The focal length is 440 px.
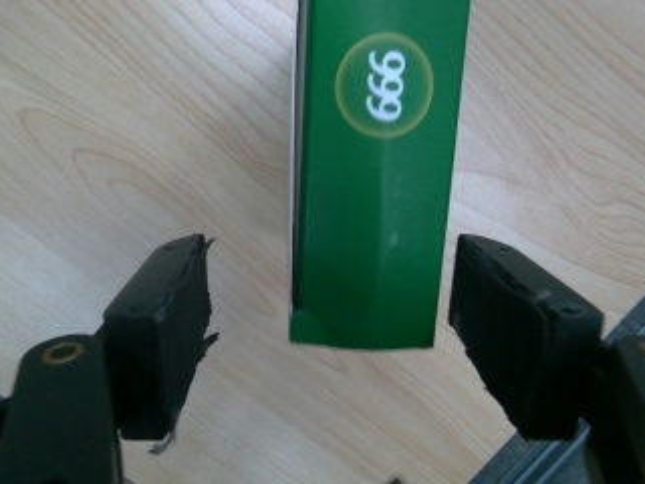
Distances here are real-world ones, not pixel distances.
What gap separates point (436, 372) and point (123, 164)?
7.59 inches

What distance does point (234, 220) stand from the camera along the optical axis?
214 mm

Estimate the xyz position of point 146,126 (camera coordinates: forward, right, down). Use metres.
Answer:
(0.202, -0.083, -0.055)

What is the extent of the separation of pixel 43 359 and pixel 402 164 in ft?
0.210

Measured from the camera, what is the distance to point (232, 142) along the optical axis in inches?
8.18

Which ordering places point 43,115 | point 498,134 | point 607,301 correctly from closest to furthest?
1. point 43,115
2. point 498,134
3. point 607,301

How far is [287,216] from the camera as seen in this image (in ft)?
0.709

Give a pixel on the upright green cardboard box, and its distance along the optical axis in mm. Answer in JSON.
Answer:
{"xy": [373, 202], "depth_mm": 75}

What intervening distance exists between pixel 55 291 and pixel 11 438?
7.35 inches

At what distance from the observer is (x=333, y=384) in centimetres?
23.4

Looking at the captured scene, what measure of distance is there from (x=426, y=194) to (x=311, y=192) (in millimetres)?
20

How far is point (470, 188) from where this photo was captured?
0.225 m

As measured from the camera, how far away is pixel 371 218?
0.076 metres

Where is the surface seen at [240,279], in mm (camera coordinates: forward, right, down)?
(219, -41, 19)

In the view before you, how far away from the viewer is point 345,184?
74 mm

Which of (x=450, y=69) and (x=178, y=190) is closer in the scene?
(x=450, y=69)

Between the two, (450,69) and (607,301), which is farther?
(607,301)

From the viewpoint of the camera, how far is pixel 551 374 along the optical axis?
72mm
